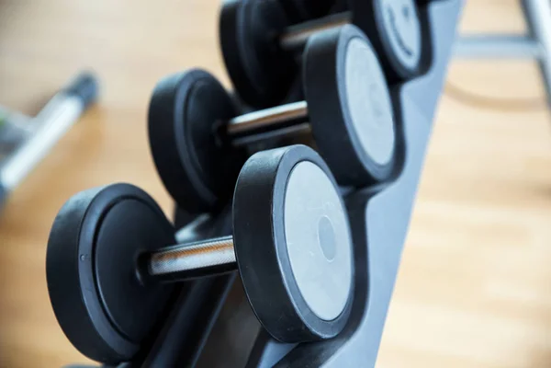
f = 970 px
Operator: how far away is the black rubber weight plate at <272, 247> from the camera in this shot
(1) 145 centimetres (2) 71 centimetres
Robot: 2
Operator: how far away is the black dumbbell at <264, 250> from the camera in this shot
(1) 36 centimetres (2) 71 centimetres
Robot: 2
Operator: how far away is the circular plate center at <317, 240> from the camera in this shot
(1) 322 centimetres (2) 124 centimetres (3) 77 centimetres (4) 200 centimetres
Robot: 3
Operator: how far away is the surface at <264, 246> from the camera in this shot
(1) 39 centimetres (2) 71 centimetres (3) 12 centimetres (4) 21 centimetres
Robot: 2
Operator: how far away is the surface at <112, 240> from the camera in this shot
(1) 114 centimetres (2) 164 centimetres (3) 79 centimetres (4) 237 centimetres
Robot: 3
